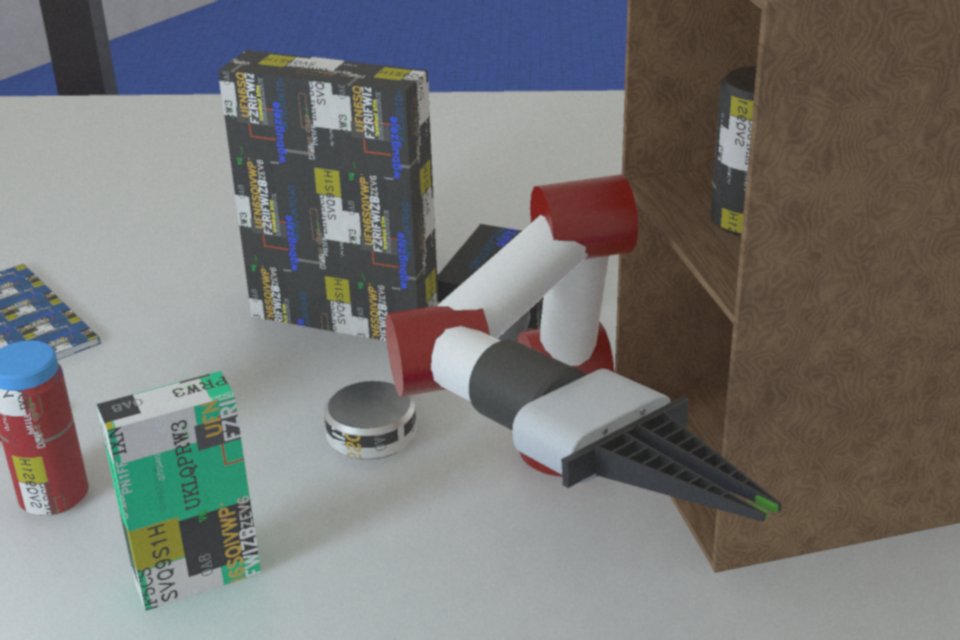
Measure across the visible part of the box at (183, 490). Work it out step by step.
Real size ≈ 9.9 cm
Opposite edges: (118, 504), (246, 477)
Size in the image = √((246 - 118)² + (504 - 477)²) = 131 px
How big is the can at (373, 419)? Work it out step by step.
Real size ≈ 8.2 cm
Opposite edges: (325, 423), (415, 417)
Size in the image = √((415 - 325)² + (423 - 417)²) = 90 px
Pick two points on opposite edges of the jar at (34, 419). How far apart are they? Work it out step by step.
Real size ≈ 15.5 cm
Opposite edges: (17, 342), (56, 513)
Size in the image = √((56 - 17)² + (513 - 342)²) = 175 px
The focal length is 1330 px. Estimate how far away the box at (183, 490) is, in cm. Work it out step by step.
Distance from the camera = focal length × real size / size in the image = 1330 × 9.9 / 131 = 100.5 cm
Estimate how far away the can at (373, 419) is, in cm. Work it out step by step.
Distance from the camera = focal length × real size / size in the image = 1330 × 8.2 / 90 = 121.2 cm
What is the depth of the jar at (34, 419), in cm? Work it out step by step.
Distance from the camera = focal length × real size / size in the image = 1330 × 15.5 / 175 = 117.8 cm
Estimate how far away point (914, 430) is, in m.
1.059
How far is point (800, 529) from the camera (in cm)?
108.4
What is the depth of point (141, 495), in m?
1.007
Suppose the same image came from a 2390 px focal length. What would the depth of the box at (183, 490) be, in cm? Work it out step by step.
Distance from the camera = focal length × real size / size in the image = 2390 × 9.9 / 131 = 180.6 cm
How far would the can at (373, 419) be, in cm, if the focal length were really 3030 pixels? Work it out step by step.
Distance from the camera = focal length × real size / size in the image = 3030 × 8.2 / 90 = 276.1 cm
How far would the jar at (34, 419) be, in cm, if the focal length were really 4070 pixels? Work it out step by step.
Distance from the camera = focal length × real size / size in the image = 4070 × 15.5 / 175 = 360.5 cm
